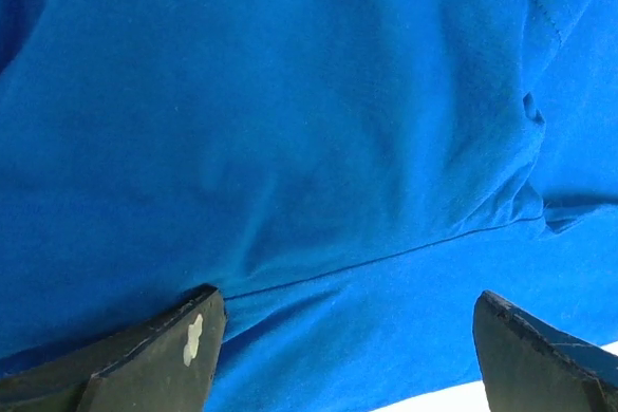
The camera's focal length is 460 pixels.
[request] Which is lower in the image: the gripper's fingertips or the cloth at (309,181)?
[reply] the gripper's fingertips
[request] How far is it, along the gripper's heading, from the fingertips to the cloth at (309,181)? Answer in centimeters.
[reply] approximately 2.7 cm
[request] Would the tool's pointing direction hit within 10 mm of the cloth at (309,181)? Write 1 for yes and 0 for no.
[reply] 0
